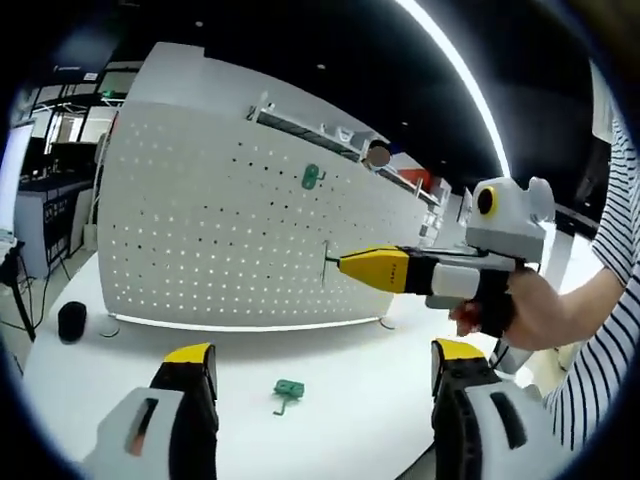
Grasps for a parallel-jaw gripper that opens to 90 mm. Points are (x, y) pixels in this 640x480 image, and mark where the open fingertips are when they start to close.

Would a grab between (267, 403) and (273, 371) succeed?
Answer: No

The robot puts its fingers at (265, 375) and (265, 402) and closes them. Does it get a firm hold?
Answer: No

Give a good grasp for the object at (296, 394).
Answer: [[287, 401], [290, 379]]

